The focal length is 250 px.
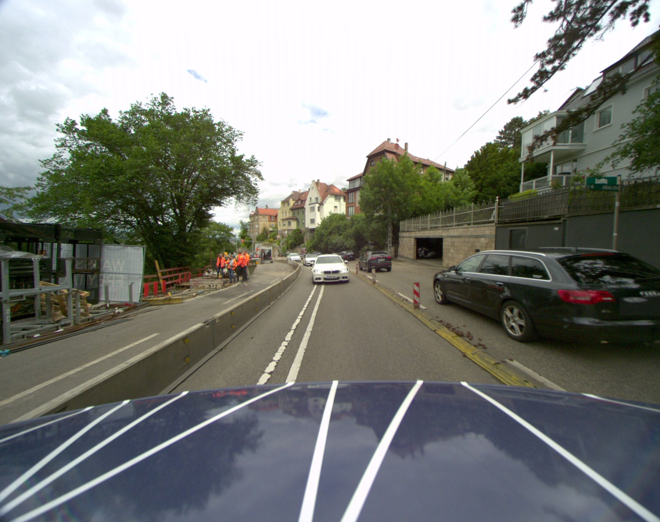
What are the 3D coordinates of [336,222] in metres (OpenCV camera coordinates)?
(1.34, -7.72, 50.56)

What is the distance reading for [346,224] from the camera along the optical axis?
50.4 m

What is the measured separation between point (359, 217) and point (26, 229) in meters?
39.5

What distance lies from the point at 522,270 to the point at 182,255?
2271 cm

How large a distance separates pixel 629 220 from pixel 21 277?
14436 mm

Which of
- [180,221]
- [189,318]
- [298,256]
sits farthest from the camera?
[298,256]

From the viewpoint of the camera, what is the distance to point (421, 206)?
96.5 ft

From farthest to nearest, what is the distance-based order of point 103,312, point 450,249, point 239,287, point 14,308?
point 450,249 > point 239,287 > point 103,312 > point 14,308

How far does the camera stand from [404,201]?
2917 centimetres

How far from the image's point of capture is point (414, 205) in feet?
94.8

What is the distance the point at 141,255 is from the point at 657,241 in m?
13.1

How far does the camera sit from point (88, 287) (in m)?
8.15

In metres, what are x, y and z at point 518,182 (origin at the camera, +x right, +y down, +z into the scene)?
(19.79, -8.19, 25.52)

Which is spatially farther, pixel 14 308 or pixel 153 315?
pixel 153 315

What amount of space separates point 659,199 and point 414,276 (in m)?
9.14

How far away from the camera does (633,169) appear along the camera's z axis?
5435mm

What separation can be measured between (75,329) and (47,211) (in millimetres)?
15668

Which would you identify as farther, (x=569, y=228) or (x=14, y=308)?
(x=569, y=228)

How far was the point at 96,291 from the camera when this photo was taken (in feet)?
26.4

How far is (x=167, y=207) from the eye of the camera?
19933mm

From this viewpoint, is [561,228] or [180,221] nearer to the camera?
[561,228]

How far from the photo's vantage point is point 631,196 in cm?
740

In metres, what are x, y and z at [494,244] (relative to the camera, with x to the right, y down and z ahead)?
(8.11, -0.84, 12.06)
